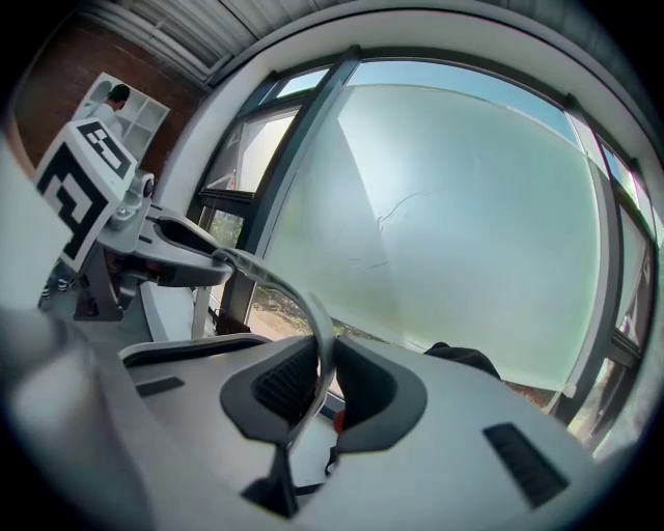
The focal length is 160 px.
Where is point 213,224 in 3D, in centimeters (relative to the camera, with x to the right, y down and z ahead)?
(-89.2, -28.3, 100.7)

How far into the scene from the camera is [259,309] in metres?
0.73

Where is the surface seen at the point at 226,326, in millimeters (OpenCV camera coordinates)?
(-440, 272, 563)

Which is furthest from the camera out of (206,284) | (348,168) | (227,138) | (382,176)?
(227,138)

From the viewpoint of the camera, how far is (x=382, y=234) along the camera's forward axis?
20.76 inches

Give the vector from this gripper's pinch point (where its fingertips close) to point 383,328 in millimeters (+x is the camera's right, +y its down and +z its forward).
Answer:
(184, 172, 384)

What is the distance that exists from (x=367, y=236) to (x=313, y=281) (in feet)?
0.87

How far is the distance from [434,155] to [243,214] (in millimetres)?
904

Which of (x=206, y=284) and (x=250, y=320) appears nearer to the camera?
(x=206, y=284)

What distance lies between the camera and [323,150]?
26.25 inches

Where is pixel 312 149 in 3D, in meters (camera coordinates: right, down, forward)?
(-0.092, -0.568, 0.692)

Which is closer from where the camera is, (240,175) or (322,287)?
(322,287)

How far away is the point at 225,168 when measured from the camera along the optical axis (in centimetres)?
109.8

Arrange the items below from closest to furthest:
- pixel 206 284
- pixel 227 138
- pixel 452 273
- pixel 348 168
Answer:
pixel 206 284, pixel 452 273, pixel 348 168, pixel 227 138

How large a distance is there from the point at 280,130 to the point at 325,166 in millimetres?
668

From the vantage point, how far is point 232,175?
118.5 centimetres

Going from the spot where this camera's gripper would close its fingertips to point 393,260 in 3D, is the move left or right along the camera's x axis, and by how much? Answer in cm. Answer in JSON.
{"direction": "right", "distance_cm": 21.7}

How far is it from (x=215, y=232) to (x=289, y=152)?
2.595 ft

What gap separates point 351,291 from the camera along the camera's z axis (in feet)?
1.79

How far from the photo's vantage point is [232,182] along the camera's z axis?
1210 mm

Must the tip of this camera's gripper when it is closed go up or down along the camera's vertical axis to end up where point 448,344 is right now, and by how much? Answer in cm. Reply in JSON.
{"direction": "down", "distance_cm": 21.9}

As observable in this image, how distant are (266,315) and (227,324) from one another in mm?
188

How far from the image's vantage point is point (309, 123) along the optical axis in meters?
0.65

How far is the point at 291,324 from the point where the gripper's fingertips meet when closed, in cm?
61.9

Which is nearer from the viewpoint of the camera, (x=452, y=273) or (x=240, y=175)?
(x=452, y=273)

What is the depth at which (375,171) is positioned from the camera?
22.00 inches

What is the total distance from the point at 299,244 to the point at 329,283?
0.705ft
